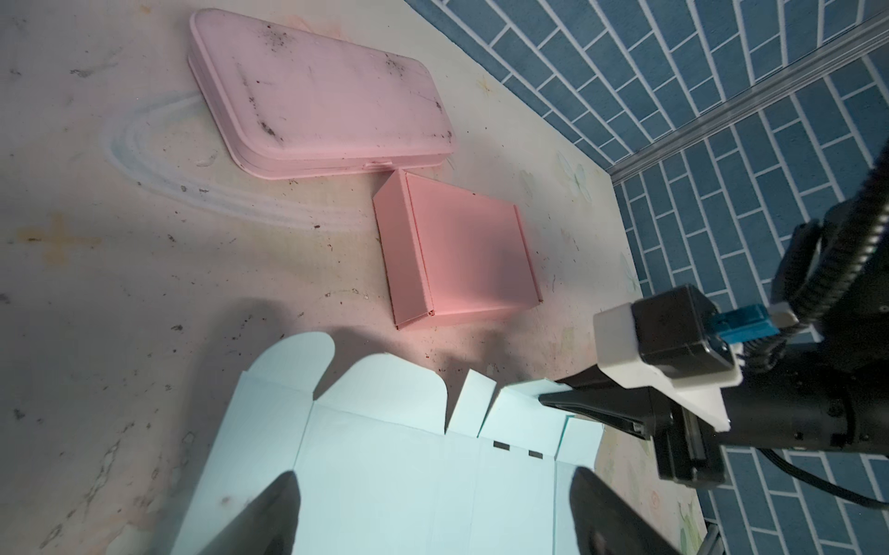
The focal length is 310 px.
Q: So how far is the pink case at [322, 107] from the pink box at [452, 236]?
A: I'd say 5 in.
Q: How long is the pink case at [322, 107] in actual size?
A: I'd put the pink case at [322, 107] at 8 in.
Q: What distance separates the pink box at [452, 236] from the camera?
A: Roughly 10 in from the viewpoint.
